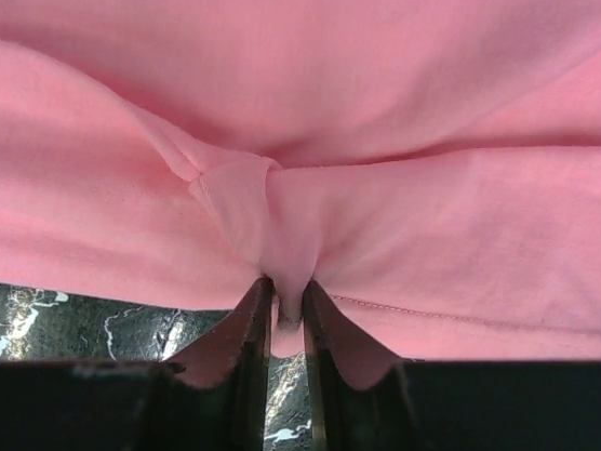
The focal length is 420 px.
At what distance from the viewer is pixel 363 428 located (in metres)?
0.047

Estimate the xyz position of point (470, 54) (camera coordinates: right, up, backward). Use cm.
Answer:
(5.3, 5.3, -13.3)

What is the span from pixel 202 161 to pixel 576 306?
0.150 metres

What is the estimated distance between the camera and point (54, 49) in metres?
0.121

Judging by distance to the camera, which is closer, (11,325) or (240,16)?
(240,16)

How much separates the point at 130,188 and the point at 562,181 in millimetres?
151

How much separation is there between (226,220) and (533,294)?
117 millimetres

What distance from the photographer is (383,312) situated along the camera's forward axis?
0.157m

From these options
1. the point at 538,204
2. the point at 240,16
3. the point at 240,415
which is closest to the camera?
the point at 240,415

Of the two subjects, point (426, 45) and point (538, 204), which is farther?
point (538, 204)

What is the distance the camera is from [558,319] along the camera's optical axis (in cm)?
16.4

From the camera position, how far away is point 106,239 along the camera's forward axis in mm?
142

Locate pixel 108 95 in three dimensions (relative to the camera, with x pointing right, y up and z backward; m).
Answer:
(-0.056, 0.038, -0.123)

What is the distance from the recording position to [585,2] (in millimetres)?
128

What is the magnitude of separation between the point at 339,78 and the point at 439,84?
32 millimetres

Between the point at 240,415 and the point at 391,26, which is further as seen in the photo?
the point at 391,26

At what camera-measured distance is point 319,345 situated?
0.088m

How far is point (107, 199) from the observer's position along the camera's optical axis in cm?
13.6

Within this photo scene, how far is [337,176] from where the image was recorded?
143 mm

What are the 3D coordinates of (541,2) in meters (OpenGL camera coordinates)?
(0.072, 0.066, -0.128)

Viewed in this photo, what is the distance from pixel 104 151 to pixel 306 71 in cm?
6.9

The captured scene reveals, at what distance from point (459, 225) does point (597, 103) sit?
0.198 feet

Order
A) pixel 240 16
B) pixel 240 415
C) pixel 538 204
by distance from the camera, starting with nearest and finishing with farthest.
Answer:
pixel 240 415 < pixel 240 16 < pixel 538 204
